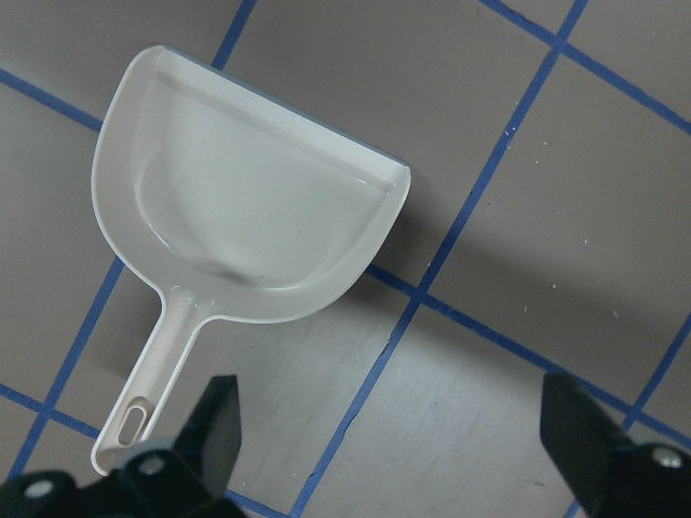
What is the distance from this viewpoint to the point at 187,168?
1.339ft

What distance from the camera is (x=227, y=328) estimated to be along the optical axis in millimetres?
431

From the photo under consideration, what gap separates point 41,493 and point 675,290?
19.98 inches

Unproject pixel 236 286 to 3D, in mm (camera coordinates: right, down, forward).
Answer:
(-98, 24, 422)

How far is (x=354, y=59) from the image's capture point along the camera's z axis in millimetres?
409

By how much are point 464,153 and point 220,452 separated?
14.07 inches

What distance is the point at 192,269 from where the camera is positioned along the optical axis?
1.350 ft

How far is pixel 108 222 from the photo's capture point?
0.364 metres

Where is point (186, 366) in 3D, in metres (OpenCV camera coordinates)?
(-0.144, 0.093, 0.433)

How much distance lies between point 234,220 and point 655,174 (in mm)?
367

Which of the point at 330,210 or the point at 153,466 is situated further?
the point at 330,210

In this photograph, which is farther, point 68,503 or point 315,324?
point 315,324

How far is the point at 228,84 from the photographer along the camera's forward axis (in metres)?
0.399

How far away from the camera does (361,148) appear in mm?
416

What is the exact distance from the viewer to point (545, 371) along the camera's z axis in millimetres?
459

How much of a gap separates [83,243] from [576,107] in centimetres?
42.6

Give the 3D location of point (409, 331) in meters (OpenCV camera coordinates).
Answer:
(0.049, 0.065, 0.444)

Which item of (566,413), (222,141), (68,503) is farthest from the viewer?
(222,141)

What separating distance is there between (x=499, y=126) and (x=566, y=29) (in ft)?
0.316

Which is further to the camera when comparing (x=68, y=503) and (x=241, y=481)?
(x=241, y=481)

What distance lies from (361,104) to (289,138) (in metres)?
0.065

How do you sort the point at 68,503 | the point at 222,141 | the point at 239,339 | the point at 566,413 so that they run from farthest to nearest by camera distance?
1. the point at 239,339
2. the point at 222,141
3. the point at 566,413
4. the point at 68,503

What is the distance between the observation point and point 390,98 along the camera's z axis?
0.415 metres
